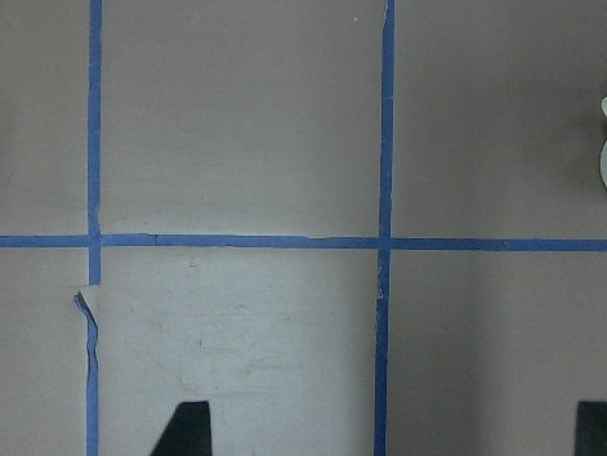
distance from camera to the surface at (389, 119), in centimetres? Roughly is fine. Approximately 49 centimeters
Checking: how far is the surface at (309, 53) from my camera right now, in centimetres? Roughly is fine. Approximately 49 centimeters
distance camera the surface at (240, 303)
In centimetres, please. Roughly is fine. Approximately 51 centimeters
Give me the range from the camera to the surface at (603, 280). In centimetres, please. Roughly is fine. Approximately 49 centimeters
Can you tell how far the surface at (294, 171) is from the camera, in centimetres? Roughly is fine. Approximately 50 centimeters
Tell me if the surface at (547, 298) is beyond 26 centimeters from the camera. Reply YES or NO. YES
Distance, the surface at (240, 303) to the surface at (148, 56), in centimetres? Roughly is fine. Approximately 22 centimeters
